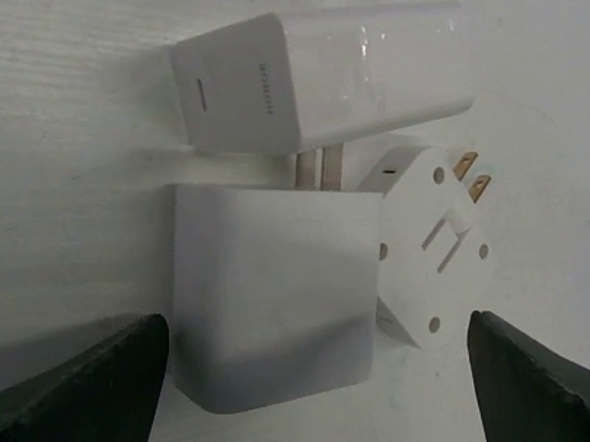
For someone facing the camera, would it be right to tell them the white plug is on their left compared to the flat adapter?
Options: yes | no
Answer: no
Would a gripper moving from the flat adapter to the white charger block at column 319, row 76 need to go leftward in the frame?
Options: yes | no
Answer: yes
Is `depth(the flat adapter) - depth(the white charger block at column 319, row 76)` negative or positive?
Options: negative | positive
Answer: positive
